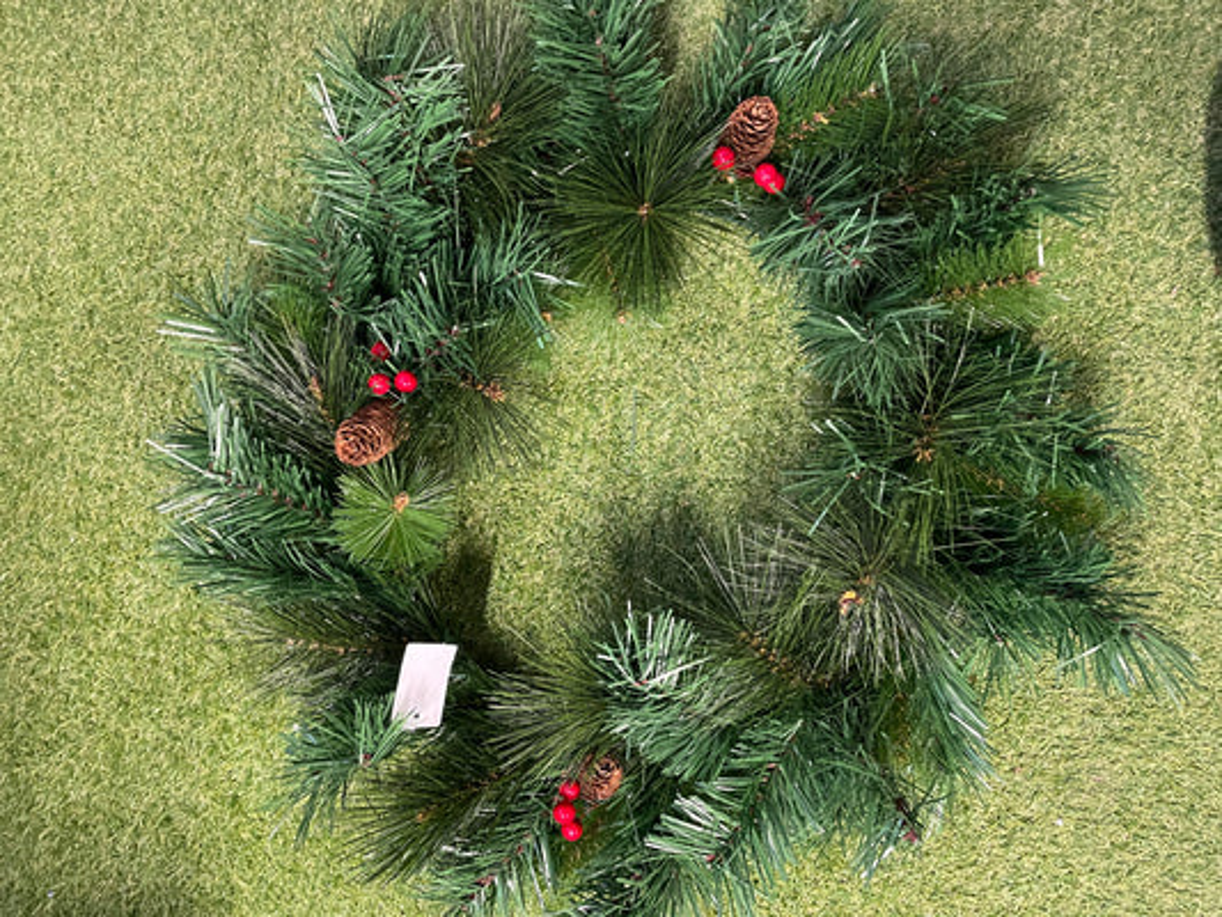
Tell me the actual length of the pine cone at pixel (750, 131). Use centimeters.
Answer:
4.2 cm
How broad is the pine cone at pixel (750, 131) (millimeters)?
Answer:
27 mm
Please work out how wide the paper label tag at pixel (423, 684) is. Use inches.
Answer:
1.0 in
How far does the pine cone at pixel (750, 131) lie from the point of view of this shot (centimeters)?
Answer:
62.4 cm
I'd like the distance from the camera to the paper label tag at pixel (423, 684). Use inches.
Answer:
25.9 in
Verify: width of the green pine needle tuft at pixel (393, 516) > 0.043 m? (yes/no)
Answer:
Yes
